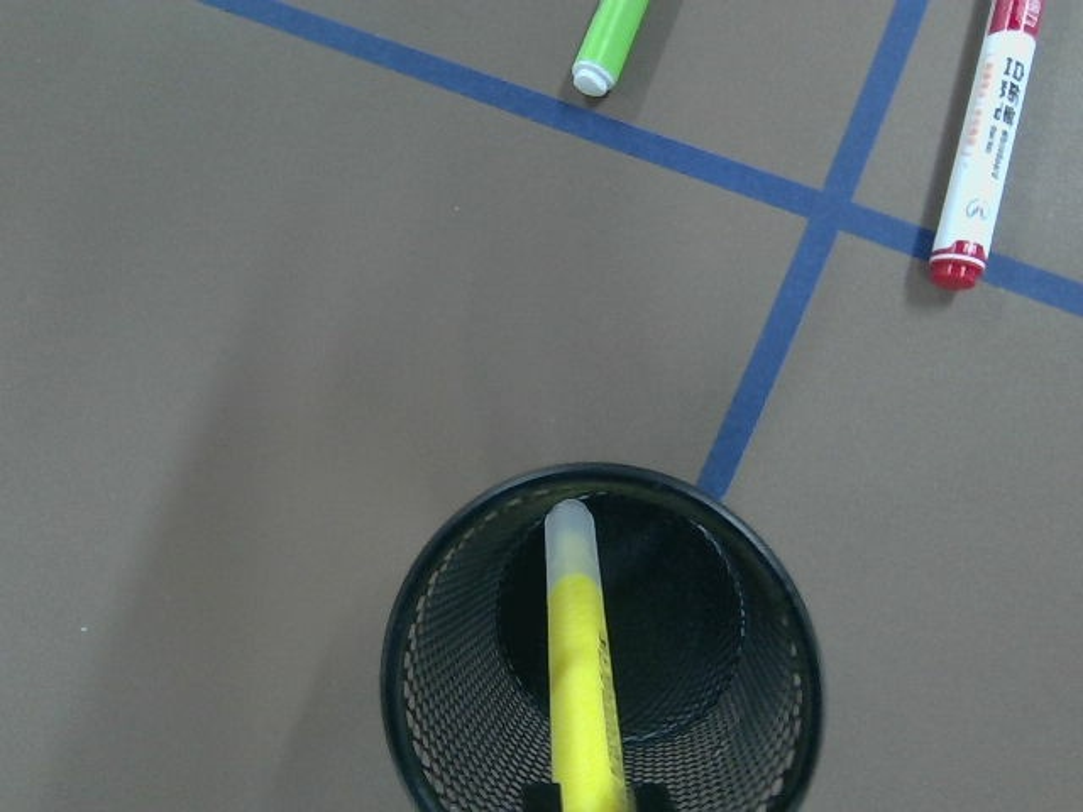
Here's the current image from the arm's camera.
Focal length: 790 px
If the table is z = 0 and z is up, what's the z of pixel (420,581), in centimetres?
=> It's 9.4 cm up.
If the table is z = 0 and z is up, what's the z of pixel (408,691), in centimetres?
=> Its height is 9.0 cm.
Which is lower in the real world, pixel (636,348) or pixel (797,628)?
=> It's pixel (636,348).
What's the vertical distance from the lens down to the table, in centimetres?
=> The camera is at 26.0 cm.
